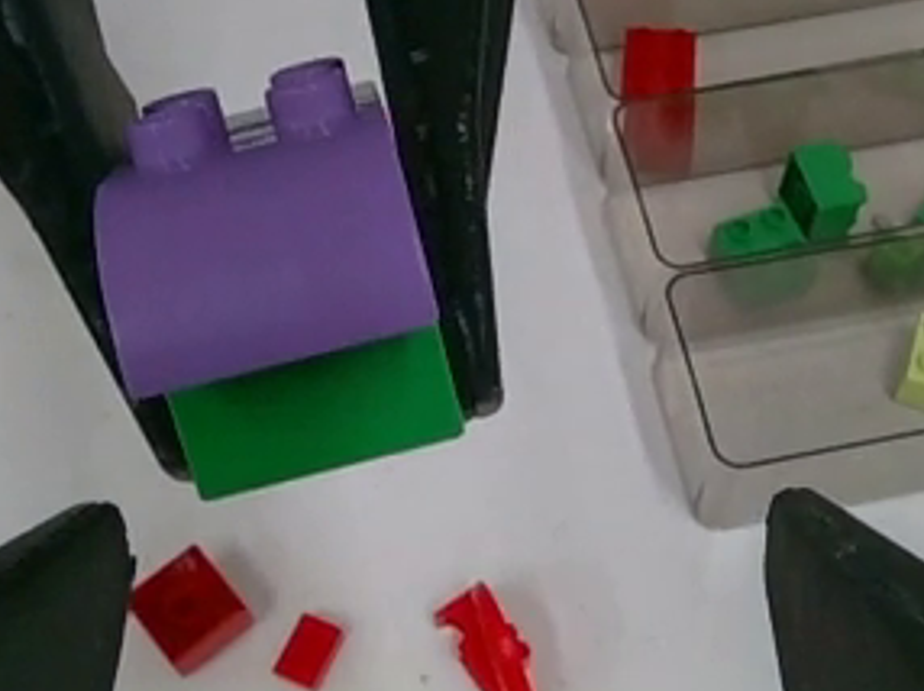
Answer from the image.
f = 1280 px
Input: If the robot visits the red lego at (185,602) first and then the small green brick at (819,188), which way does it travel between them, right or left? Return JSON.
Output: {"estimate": "right"}
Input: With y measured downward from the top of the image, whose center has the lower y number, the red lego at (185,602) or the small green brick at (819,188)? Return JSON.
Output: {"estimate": "the small green brick"}
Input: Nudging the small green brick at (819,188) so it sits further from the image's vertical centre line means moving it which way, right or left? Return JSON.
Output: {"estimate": "right"}
